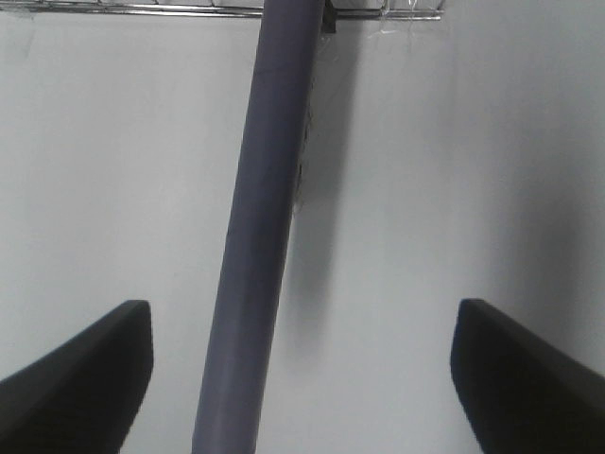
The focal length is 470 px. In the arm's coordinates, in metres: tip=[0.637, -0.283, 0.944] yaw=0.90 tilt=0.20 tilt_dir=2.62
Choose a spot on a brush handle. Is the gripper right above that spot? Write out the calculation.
Brush handle: at (267, 170)
Where the gripper would land: (305, 206)
Gap right in the picture: about -0.016 m
Gap up in the picture: about 0.035 m
Picture right, in the arm's axes = (cos(yaw), sin(yaw)) = (cos(0.90), sin(0.90)) = (0.622, 0.783)
Picture up, in the arm's axes = (-sin(yaw), cos(yaw)) = (-0.783, 0.622)
Move = gap right * picture right + gap up * picture up = -0.016 * (0.622, 0.783) + 0.035 * (-0.783, 0.622) = (-0.037, 0.009) m
New position = tip + move = (0.637, -0.283) + (-0.037, 0.009) = (0.600, -0.274) m
Distance to move = sqrt((-0.037)^2 + 0.009^2) = 0.038 m
Lined up (within 0.02 m)? 0.038 >= 0.02, so no
